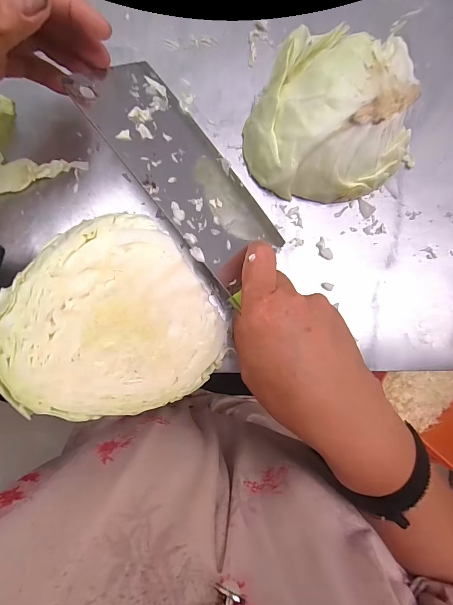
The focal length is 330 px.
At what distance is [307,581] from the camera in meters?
0.174

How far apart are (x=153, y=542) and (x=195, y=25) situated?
1.305ft

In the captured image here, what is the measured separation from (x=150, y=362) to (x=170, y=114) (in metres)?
0.187

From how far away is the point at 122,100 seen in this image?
0.762 feet

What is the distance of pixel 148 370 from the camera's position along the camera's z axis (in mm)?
213

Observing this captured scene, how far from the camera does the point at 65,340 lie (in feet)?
0.615

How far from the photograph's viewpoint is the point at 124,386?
210 millimetres

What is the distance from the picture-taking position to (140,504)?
0.195m

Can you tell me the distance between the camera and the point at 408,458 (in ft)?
0.693

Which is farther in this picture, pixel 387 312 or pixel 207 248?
pixel 387 312

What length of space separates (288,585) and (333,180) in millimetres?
265

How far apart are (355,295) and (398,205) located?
91mm

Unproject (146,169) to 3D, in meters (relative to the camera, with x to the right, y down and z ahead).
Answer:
(-0.055, -0.090, 0.225)

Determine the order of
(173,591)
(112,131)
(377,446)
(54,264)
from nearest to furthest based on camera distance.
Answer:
(173,591), (54,264), (377,446), (112,131)

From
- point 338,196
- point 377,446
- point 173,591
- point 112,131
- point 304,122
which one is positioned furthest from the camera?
point 338,196

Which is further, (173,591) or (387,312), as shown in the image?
(387,312)

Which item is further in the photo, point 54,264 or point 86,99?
point 86,99

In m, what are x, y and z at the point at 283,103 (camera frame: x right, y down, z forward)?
(0.043, -0.150, 0.250)

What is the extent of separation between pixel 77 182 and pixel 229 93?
6.12 inches

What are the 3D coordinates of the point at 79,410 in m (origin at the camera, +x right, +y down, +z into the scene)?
(-0.090, 0.066, 0.203)

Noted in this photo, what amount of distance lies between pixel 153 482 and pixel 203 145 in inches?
9.78

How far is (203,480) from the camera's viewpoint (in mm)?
219

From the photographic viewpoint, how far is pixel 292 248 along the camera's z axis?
0.285 m
